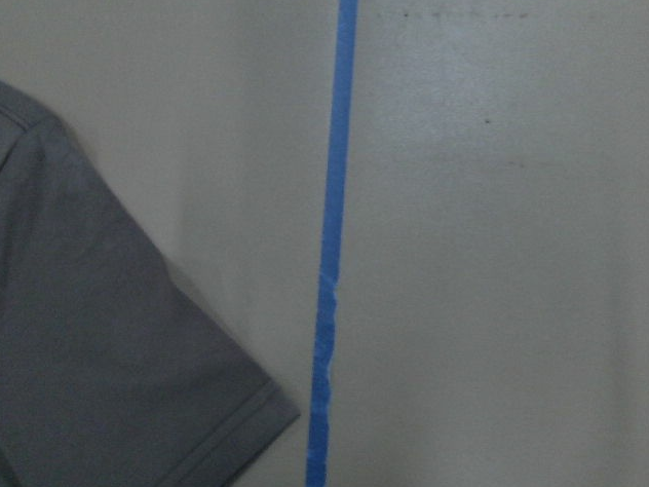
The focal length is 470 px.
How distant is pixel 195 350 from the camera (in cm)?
24.8

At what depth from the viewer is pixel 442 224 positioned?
24.2 centimetres

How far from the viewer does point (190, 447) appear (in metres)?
0.241

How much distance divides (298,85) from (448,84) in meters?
0.080

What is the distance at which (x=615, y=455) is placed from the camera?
0.220 meters

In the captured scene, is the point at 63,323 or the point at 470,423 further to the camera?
the point at 63,323

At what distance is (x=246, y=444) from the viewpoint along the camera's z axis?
0.782 feet

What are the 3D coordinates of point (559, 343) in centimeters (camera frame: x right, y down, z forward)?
(11.3, 4.8, 22.9)

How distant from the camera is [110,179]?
0.869 feet

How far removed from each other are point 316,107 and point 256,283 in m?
0.100

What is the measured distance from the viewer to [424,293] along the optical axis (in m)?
0.239

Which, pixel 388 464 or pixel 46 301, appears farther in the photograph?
pixel 46 301

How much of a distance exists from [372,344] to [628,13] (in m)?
0.218

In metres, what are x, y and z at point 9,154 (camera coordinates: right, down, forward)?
(-0.181, -0.051, 0.273)

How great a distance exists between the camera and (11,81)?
10.98 inches

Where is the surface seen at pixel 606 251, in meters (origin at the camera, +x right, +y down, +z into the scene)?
(0.138, 0.004, 0.232)

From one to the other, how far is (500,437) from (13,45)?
0.346 metres

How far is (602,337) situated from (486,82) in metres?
0.140

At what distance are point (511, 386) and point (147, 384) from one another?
18.4cm

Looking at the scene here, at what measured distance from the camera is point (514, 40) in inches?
9.84
